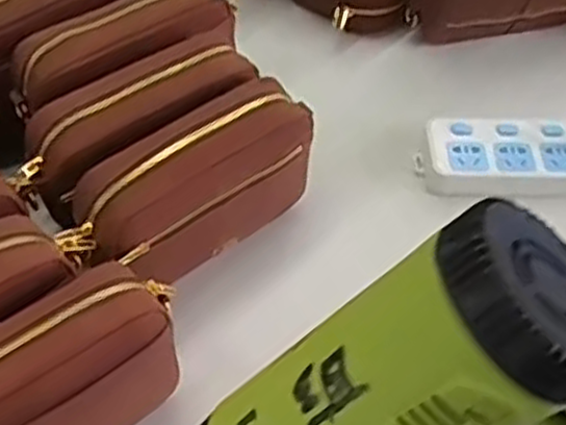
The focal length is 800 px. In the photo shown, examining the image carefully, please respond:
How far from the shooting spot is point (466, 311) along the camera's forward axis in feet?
0.794

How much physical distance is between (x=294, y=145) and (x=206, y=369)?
0.187 meters

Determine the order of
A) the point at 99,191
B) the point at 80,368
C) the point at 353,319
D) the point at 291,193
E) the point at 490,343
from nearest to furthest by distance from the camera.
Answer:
1. the point at 490,343
2. the point at 353,319
3. the point at 80,368
4. the point at 99,191
5. the point at 291,193

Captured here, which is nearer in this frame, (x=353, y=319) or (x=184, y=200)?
(x=353, y=319)

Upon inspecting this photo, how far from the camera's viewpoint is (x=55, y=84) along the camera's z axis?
0.637 m

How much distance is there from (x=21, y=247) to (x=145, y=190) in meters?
0.092

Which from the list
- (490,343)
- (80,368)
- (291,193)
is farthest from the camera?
(291,193)

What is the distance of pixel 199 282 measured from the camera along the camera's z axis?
62.4 centimetres

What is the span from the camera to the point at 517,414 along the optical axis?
0.811 ft

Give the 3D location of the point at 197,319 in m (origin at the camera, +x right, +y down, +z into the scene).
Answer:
(-0.067, 0.083, 0.615)

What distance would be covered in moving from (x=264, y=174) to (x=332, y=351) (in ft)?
1.151

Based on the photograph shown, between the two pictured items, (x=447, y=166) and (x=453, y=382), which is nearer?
(x=453, y=382)

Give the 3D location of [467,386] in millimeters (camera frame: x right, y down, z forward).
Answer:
(57, 54, 246)

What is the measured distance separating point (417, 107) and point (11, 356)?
1.524 feet

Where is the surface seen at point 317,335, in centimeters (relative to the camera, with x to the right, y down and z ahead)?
(1.3, 4.5, 29.1)

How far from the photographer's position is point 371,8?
0.800 meters

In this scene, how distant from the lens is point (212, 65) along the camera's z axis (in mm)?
621

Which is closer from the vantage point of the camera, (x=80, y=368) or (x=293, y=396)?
(x=293, y=396)

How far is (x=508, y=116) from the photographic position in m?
0.760

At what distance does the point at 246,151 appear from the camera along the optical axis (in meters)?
0.600

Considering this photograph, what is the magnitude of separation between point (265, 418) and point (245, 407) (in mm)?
13

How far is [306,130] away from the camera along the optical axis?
2.027 feet

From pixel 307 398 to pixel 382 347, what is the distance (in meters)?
0.038
